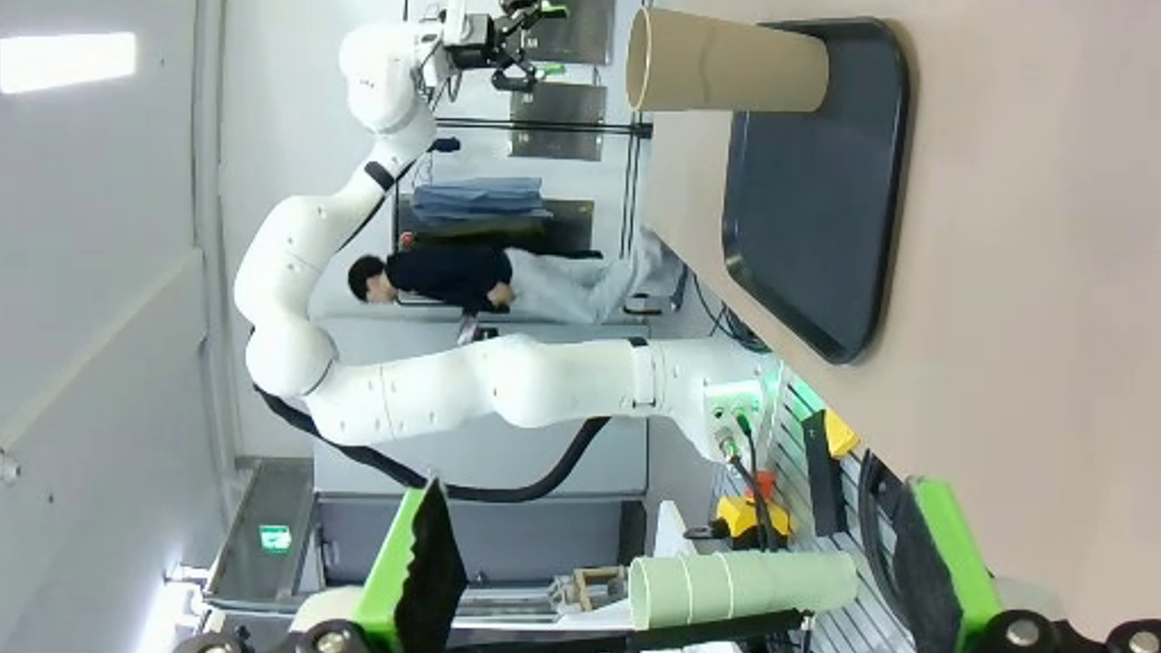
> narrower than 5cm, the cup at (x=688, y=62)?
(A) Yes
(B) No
(B)
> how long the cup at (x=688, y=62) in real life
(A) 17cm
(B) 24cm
(A)
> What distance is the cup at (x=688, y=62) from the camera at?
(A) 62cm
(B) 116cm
(A)
